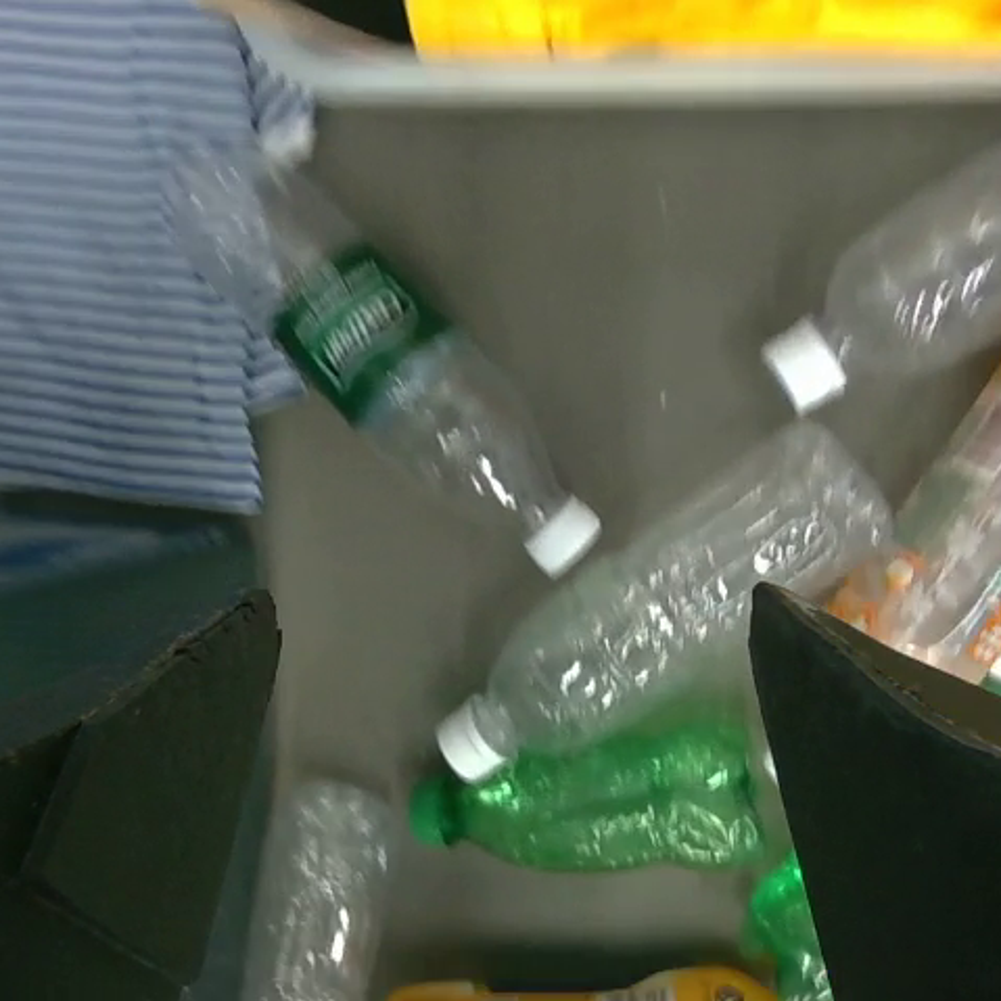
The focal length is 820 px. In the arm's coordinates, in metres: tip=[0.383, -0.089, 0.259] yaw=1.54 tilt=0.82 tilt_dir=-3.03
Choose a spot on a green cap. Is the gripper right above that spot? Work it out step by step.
Green cap: pixel (431, 799)
Going straight down, the gripper lands at: (583, 523)
Offset right in the image ≈ -0.071 m
Offset up in the image ≈ -0.129 m
Image right, in the arm's axes = (cos(yaw), sin(yaw)) = (cos(1.54), sin(1.54)) = (0.031, 1.000)
Image up, in the arm's axes = (-sin(yaw), cos(yaw)) = (-1.000, 0.031)
Move = offset right * image right + offset up * image up = -0.071 * (0.031, 1.000) + (-0.129) * (-1.000, 0.031) = (0.127, -0.075) m
New position = tip + move = (0.383, -0.089) + (0.127, -0.075) = (0.510, -0.164) m
Length of the move = sqrt(0.127^2 + (-0.075)^2) = 0.147 m
Lined up (within 0.02 m)? 0.147 >= 0.02, so no
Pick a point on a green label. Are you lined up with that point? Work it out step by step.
Green label: pixel (352, 322)
Going straight down, the gripper lands at: (583, 523)
Offset right in the image ≈ -0.094 m
Offset up in the image ≈ 0.083 m
Image right, in the arm's axes = (cos(yaw), sin(yaw)) = (cos(1.54), sin(1.54)) = (0.031, 1.000)
Image up, in the arm's axes = (-sin(yaw), cos(yaw)) = (-1.000, 0.031)
Move = offset right * image right + offset up * image up = -0.094 * (0.031, 1.000) + 0.083 * (-1.000, 0.031) = (-0.086, -0.091) m
New position = tip + move = (0.383, -0.089) + (-0.086, -0.091) = (0.297, -0.180) m
Length of the move = sqrt((-0.086)^2 + (-0.091)^2) = 0.125 m
Lined up (within 0.02 m)? 0.125 >= 0.02, so no
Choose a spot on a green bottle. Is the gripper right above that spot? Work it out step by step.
Green bottle: pixel (653, 795)
Going straight down, the gripper lands at: (583, 523)
Offset right in the image ≈ 0.030 m
Offset up in the image ≈ -0.114 m
Image right, in the arm's axes = (cos(yaw), sin(yaw)) = (cos(1.54), sin(1.54)) = (0.031, 1.000)
Image up, in the arm's axes = (-sin(yaw), cos(yaw)) = (-1.000, 0.031)
Move = offset right * image right + offset up * image up = 0.030 * (0.031, 1.000) + (-0.114) * (-1.000, 0.031) = (0.115, 0.026) m
New position = tip + move = (0.383, -0.089) + (0.115, 0.026) = (0.498, -0.063) m
Length of the move = sqrt(0.115^2 + 0.026^2) = 0.118 m
Lined up (within 0.02 m)? 0.118 >= 0.02, so no
